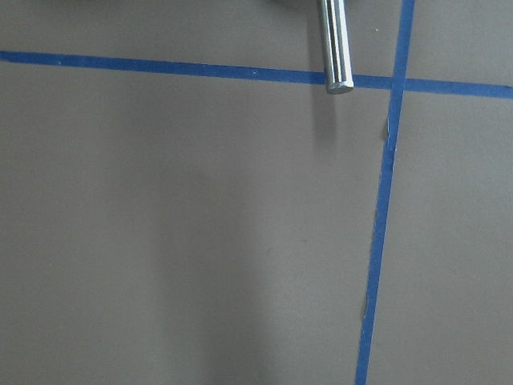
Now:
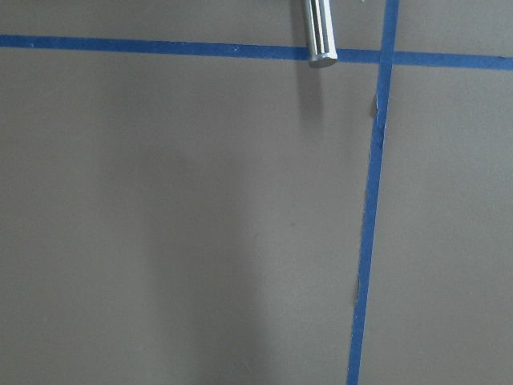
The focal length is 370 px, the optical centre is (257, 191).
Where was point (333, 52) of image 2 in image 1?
[349, 81]
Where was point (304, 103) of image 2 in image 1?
[319, 125]
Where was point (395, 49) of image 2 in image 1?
[406, 76]
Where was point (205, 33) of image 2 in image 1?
[226, 56]
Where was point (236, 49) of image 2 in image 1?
[255, 72]
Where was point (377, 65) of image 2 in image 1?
[388, 91]
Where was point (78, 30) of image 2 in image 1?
[103, 50]
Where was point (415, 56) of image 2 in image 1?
[425, 83]
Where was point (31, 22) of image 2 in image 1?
[59, 41]
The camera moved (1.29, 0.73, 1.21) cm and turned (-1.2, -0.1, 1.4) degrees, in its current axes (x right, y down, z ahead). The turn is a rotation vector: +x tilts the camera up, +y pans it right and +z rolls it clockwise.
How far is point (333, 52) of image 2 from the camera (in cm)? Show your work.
Same point in image 1: (349, 81)
Lens distortion: small
Without the rotation = (349, 81) rotated by (1.2, 0.1, -1.4) degrees = (347, 70)
Shift in y = 70 − 52 = 18 px
Pixels from centre = 70 − 191 = -121 px
Depth = (focal length × move down − pixels from centre × move ahead) / shift = (370 × 0.73 − (-121) × 1.21) / 18 = (270.1 − (-146.41)) / 18 = 416.51 / 18 = 23.1 cm
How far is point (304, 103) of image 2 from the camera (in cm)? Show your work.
Same point in image 1: (319, 125)
Lens distortion: small
Without the rotation = (319, 125) rotated by (1.2, 0.1, -1.4) degrees = (318, 115)
Shift in x = 318 − 304 = 14 px
Pixels from centre = 318 − 257 = 61 px
Depth = (focal length × move right − pixels from centre × move ahead) / shift = (370 × 1.29 − 61 × 1.21) / 14 = (477.3 − 73.81) / 14 = 403.49 / 14 = 28.8 cm
